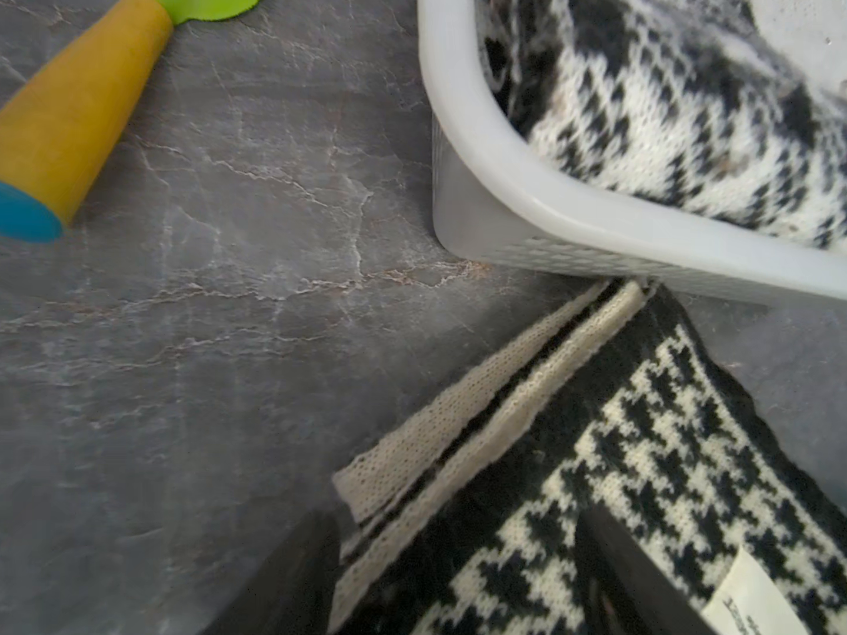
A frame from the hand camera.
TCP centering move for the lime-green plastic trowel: Left: 11 centimetres, then up: 7 centimetres.
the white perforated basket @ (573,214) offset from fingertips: Right: 3 centimetres, then up: 7 centimetres, then forward: 2 centimetres.
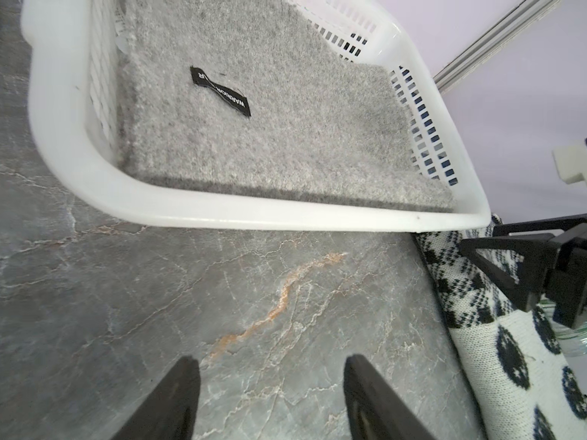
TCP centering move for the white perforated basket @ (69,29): Left: 7 centimetres, then up: 11 centimetres.
